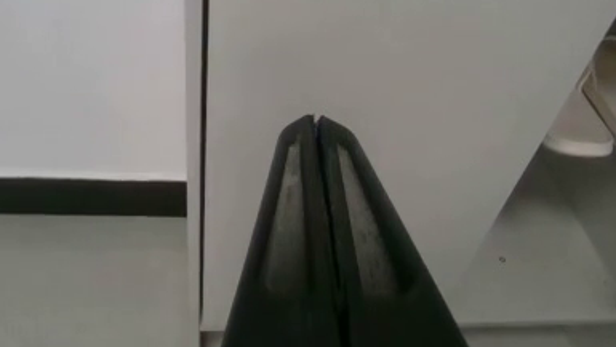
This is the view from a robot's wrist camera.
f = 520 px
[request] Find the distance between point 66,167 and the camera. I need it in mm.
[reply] I'd estimate 738 millimeters.
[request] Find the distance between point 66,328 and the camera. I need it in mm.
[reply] I'd estimate 678 millimeters.
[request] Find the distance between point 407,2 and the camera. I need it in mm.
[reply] I'd estimate 301 millimeters.
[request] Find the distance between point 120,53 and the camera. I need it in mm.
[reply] I'd estimate 624 millimeters.
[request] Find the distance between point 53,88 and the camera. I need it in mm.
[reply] I'd estimate 648 millimeters.
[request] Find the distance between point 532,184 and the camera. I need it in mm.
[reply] I'd estimate 783 millimeters.
